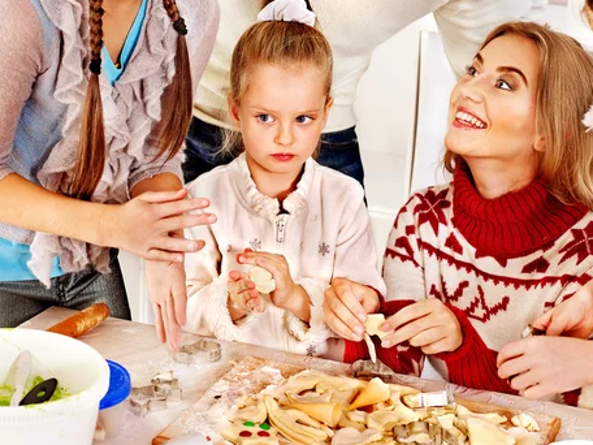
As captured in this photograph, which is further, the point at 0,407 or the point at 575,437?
the point at 575,437

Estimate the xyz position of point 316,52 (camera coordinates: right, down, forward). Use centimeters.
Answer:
(3, -28, 169)

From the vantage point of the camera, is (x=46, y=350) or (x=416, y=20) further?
(x=416, y=20)

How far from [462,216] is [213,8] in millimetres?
547

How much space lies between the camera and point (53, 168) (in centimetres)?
164

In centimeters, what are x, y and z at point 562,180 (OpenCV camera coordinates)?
(43, -7, 163)

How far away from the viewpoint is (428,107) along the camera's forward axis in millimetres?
1682

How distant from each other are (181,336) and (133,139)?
0.34 meters

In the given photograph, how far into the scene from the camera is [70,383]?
1.35 meters

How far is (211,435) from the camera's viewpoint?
1.39 meters

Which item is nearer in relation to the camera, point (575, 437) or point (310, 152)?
point (575, 437)

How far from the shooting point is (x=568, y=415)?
1.49 m

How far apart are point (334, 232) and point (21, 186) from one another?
0.54m

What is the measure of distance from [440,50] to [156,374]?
2.29ft

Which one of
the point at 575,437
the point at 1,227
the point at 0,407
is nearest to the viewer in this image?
the point at 0,407

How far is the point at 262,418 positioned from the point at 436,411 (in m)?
0.25

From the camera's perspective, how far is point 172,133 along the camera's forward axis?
172 cm

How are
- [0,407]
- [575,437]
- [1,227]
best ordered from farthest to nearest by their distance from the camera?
1. [1,227]
2. [575,437]
3. [0,407]

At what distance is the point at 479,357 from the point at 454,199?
0.88 ft

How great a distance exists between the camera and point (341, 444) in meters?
1.36

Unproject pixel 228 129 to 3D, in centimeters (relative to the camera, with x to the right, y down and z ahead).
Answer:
(-12, -16, 179)

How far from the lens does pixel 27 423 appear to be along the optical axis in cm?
118

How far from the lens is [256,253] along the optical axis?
5.72ft
